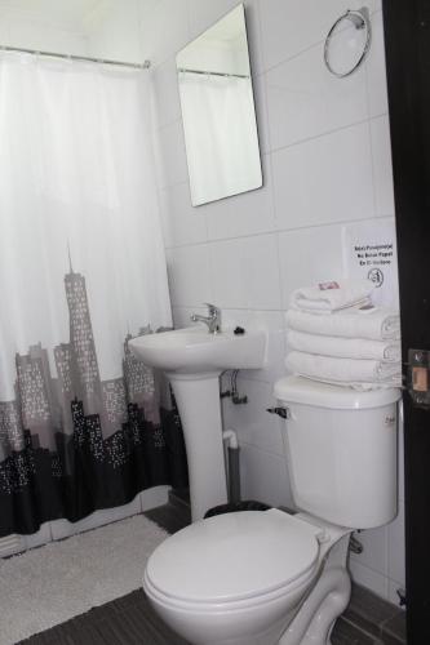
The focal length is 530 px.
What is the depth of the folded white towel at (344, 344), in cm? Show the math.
Opposite edges: (286, 341), (400, 353)
True size ≈ 29.2 cm
Size in the image = √((400 - 286)² + (353 - 341)²) = 115 px
Distance from the camera = focal length × true size / size in the image = 530 × 29.2 / 115 = 134.6 cm
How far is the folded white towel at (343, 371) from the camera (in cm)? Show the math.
Opposite edges: (286, 364), (401, 377)
True size ≈ 29.3 cm
Size in the image = √((401 - 286)² + (377 - 364)²) = 116 px
Distance from the camera = focal length × true size / size in the image = 530 × 29.3 / 116 = 133.9 cm
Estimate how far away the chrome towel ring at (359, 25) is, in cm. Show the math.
Opposite edges: (348, 9), (348, 77)
True size ≈ 17.9 cm
Size in the image = 77 - 9 = 68 px
Distance from the camera = focal length × true size / size in the image = 530 × 17.9 / 68 = 139.5 cm
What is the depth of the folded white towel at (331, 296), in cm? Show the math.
Opposite edges: (290, 303), (372, 289)
True size ≈ 22.7 cm
Size in the image = √((372 - 290)² + (303 - 289)²) = 83 px
Distance from the camera = focal length × true size / size in the image = 530 × 22.7 / 83 = 145.0 cm
